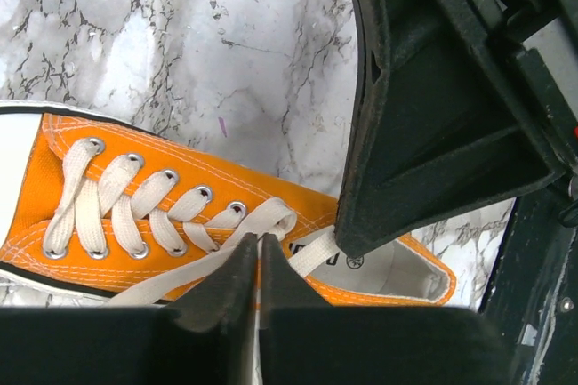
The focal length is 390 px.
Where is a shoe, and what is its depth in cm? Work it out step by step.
Position in the image: (88, 210)
Edges: (156, 301), (201, 152)
Size in the image = sqrt((201 - 156)**2 + (301 - 152)**2) = 156 px
Real size ~ 6.9 cm
Depth = focal length * real size / size in the image = 390 * 6.9 / 156 = 17.2 cm
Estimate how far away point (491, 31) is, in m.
0.094
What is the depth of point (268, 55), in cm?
23.6
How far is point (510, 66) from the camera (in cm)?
9.6
